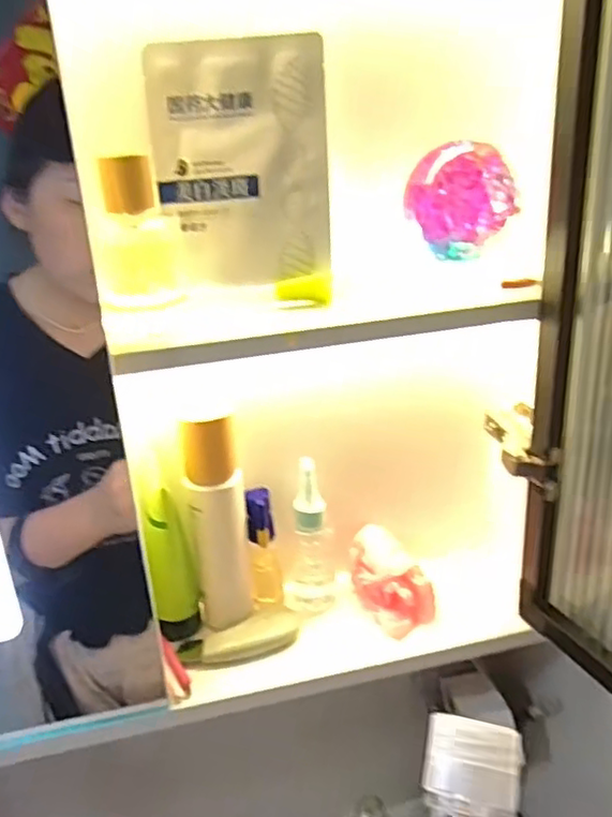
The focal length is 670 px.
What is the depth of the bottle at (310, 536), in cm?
52.5
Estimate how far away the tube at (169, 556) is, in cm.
48.4
